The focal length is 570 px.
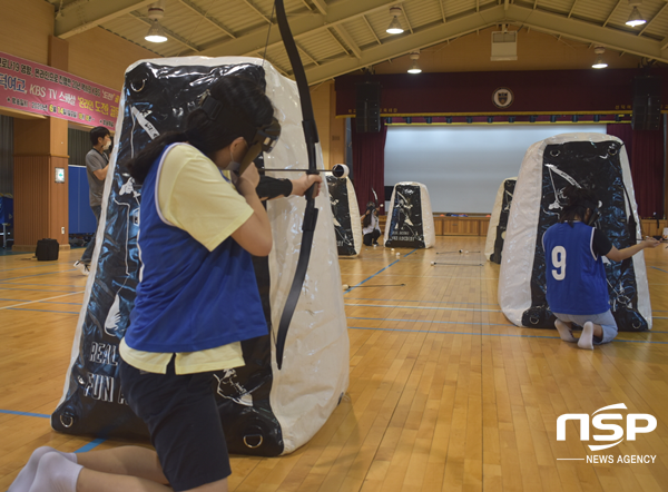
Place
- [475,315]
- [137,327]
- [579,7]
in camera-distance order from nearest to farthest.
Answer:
[137,327] → [475,315] → [579,7]

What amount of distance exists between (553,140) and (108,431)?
11.3 ft

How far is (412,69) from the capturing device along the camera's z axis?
1422 centimetres

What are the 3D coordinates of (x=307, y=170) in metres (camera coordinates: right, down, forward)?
(-0.08, -0.24, 1.78)

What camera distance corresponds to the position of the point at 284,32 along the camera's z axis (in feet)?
5.91

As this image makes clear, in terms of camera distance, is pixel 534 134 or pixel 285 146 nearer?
pixel 285 146

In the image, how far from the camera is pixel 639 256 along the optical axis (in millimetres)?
3918

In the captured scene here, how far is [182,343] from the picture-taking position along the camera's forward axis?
1.17m

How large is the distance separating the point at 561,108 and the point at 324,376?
46.4 ft

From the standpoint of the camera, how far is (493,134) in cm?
1636

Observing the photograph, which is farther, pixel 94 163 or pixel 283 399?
pixel 94 163

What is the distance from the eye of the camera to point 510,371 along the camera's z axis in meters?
2.99

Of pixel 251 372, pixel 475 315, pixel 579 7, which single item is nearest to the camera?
pixel 251 372

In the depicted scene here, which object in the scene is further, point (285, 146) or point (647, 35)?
point (647, 35)

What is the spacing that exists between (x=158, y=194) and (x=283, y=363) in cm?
105

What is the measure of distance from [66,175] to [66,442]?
9.05 meters

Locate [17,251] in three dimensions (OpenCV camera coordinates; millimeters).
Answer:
(-5527, 87, 9906)

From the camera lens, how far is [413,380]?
9.33 feet

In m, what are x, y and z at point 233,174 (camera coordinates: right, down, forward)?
(-0.24, -0.17, 1.34)

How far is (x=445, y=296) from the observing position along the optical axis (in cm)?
557

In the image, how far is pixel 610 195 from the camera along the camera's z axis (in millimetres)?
3941

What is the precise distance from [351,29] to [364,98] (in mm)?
1874

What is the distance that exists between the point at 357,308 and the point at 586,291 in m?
1.98
